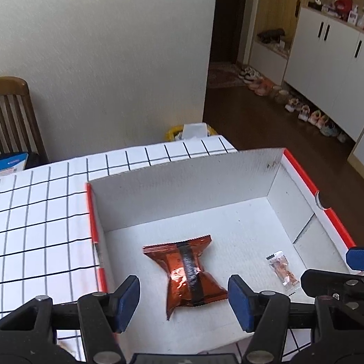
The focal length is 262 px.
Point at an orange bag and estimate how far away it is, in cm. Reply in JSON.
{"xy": [185, 273], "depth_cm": 29.0}
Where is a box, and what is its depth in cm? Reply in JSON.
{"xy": [180, 185], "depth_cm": 34.8}
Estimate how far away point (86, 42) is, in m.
0.787
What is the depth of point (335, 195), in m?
1.503
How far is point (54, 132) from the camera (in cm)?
105.1
